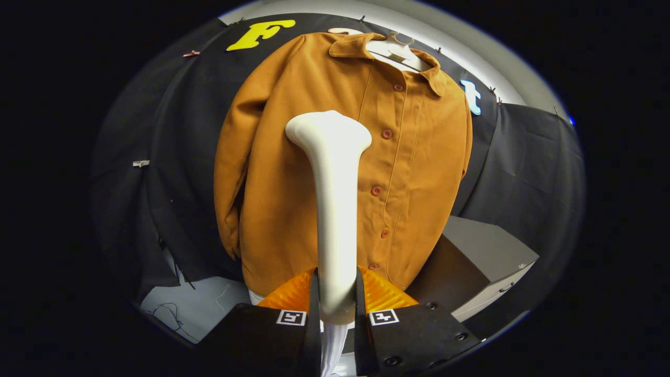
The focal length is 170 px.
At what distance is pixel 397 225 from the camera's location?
28.3cm

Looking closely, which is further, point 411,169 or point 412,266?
point 412,266

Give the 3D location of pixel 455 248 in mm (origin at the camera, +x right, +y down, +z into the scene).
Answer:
(211, 111, 246)

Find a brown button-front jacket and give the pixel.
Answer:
[293, 173]

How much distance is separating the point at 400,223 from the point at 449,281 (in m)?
0.166

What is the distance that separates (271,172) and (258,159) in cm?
2.8

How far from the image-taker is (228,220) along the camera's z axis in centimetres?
25.3

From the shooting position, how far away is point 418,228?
11.33 inches

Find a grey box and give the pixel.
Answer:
(487, 251)

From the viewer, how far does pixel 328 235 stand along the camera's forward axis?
12.3 centimetres

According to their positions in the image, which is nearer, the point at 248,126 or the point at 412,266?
the point at 248,126

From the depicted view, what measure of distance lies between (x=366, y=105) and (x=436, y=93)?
0.477 feet

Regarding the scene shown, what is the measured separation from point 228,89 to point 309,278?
2.453 ft

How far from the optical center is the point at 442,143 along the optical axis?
0.827ft

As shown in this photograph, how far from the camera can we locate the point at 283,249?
25.8 centimetres

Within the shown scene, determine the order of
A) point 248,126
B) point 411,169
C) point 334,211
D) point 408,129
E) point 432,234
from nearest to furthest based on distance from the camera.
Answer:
point 334,211
point 248,126
point 408,129
point 411,169
point 432,234

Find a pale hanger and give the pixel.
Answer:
(399,50)

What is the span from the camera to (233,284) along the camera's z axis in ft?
2.138

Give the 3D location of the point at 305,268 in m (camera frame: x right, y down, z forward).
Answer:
(-0.061, 0.152, 0.280)

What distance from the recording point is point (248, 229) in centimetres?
23.5

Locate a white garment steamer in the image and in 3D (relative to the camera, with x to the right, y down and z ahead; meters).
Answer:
(335, 209), at (-0.003, 0.012, 0.127)
